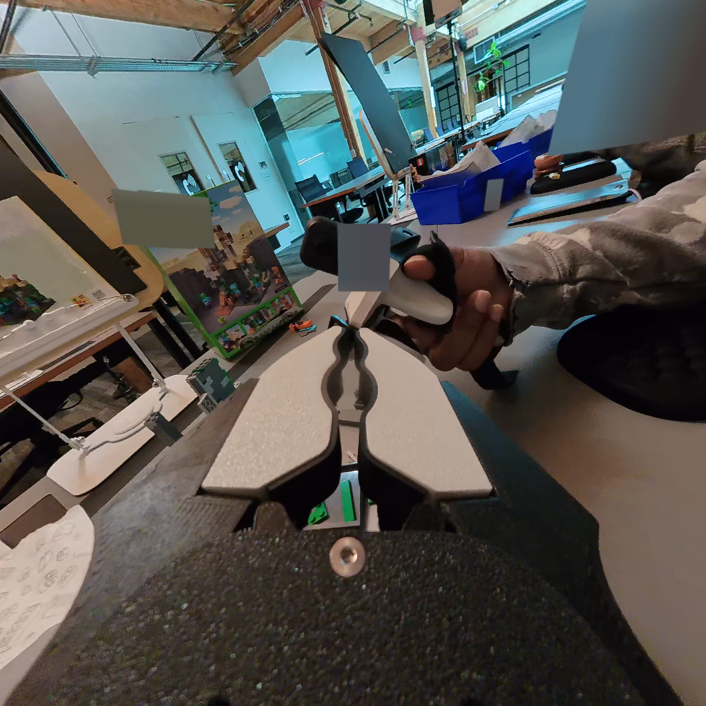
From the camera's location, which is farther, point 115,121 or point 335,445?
point 115,121

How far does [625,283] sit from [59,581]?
1.773 ft

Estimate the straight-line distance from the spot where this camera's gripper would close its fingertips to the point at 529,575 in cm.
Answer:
11.0

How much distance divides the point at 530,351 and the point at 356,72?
3.809 ft

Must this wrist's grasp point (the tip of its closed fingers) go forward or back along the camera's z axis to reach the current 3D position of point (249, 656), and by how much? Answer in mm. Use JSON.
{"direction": "back", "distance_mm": 105}

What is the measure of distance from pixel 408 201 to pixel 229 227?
93.2cm

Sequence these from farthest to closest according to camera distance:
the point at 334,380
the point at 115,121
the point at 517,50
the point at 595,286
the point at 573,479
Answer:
1. the point at 517,50
2. the point at 115,121
3. the point at 595,286
4. the point at 573,479
5. the point at 334,380

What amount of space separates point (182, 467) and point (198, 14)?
6331 mm

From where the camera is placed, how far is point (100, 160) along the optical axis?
3727 millimetres

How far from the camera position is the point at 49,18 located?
320.3 cm

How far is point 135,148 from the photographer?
13.175 ft

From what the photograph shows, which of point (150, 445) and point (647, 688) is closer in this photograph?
point (647, 688)

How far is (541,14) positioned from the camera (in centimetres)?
460.9

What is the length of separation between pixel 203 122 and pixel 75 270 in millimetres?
5925

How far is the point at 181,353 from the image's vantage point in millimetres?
1971

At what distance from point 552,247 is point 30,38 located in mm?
5660

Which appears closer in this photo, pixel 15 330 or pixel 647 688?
pixel 647 688

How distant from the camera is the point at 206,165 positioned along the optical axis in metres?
4.802

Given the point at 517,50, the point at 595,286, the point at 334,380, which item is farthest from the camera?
the point at 517,50

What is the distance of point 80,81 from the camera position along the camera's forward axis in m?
3.529

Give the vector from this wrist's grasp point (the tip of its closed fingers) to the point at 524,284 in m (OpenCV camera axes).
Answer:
(0.134, -0.044, 0.086)

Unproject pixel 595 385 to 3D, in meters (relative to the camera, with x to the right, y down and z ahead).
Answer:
(0.199, 0.027, 0.243)

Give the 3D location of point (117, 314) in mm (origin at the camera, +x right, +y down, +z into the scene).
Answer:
(-342, -56, 430)

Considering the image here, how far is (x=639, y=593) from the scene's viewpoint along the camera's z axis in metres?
0.146

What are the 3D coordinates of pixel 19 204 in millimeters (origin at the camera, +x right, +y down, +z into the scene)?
(-453, -201, 402)

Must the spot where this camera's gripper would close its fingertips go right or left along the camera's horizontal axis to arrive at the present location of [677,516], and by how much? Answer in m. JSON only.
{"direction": "right", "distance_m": 0.180}

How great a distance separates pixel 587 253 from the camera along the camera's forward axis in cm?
22.3
